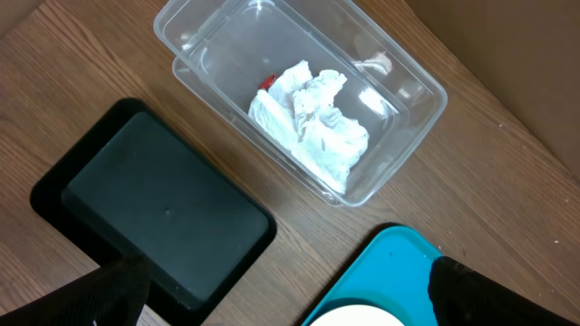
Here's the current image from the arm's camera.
How far off is the round white plate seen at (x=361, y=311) from the hand's fingertips, in cm?
=> roughly 38.4 cm
